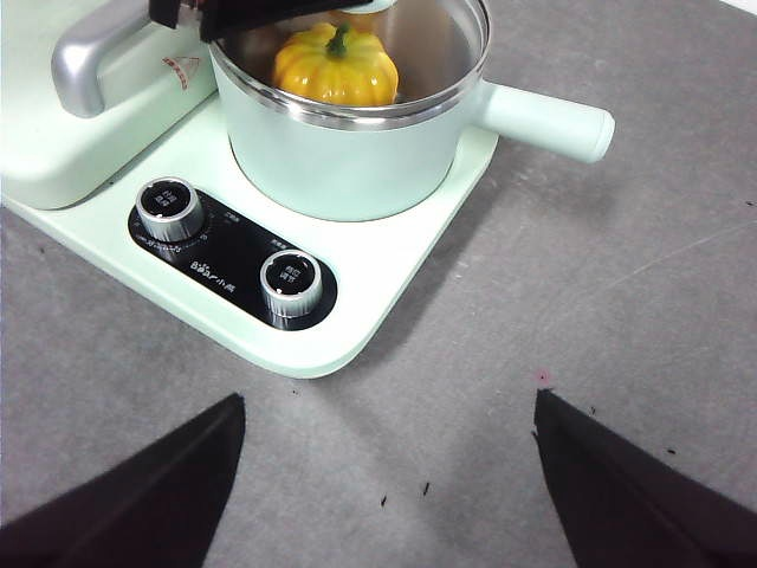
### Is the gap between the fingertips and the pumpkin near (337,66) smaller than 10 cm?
no

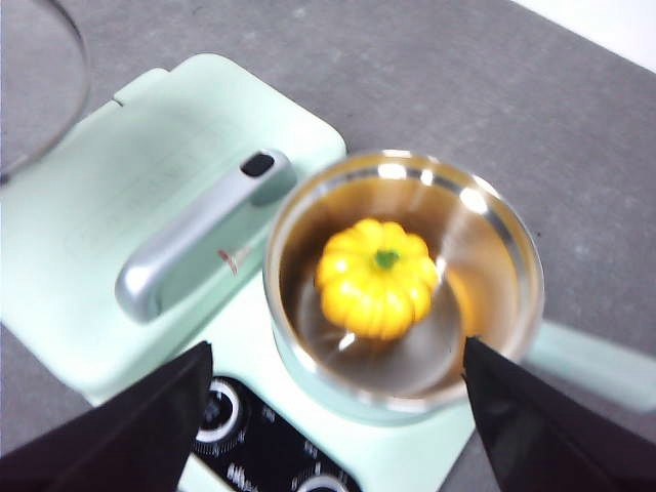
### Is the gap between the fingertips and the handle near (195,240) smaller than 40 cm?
yes

